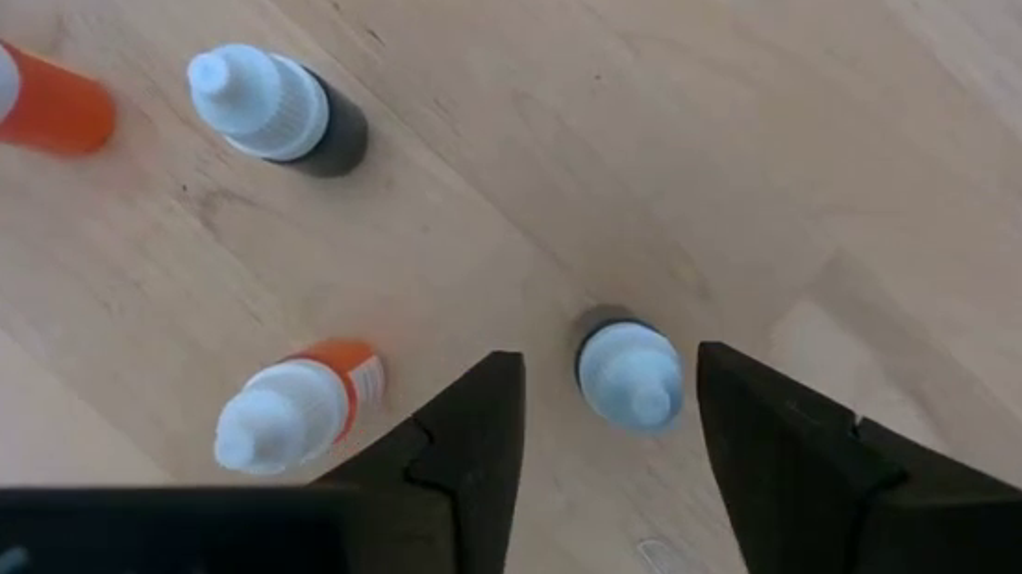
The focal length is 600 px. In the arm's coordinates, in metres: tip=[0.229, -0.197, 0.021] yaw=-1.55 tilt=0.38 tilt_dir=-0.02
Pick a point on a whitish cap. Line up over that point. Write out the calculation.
Whitish cap: pixel (628, 376)
Where the gripper would land: (611, 364)
Offset right in the picture ≈ 0.001 m
Offset up in the picture ≈ 0.001 m
Picture right, in the arm's axes = (cos(yaw), sin(yaw)) = (cos(-1.55), sin(-1.55)) = (0.021, -1.000)
Picture up, in the arm's axes = (-sin(yaw), cos(yaw)) = (1.000, 0.021)
Move = offset right × picture right + offset up × picture up = 0.001 × (0.021, -1.000) + 0.001 × (1.000, 0.021) = (0.001, -0.001) m
New position = tip + move = (0.229, -0.197) + (0.001, -0.001) = (0.230, -0.198) m
Length of the move = √(0.001² + (-0.001)²) = 0.001 m
Already lined up (within 0.02 m)? 0.001 < 0.02, so yes
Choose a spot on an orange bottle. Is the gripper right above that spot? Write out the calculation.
Orange bottle: pixel (293, 411)
Where the gripper would land: (611, 364)
Offset right in the picture ≈ -0.052 m
Offset up in the picture ≈ -0.005 m
Picture right, in the arm's axes = (cos(yaw), sin(yaw)) = (cos(-1.55), sin(-1.55)) = (0.021, -1.000)
Picture up, in the arm's axes = (-sin(yaw), cos(yaw)) = (1.000, 0.021)
Move = offset right × picture right + offset up × picture up = -0.052 × (0.021, -1.000) + (-0.005) × (1.000, 0.021) = (-0.006, 0.052) m
New position = tip + move = (0.229, -0.197) + (-0.006, 0.052) = (0.223, -0.145) m
Length of the move = √((-0.006)² + 0.052²) = 0.052 m
Lined up (within 0.02 m)? 0.052 ≥ 0.02, so no
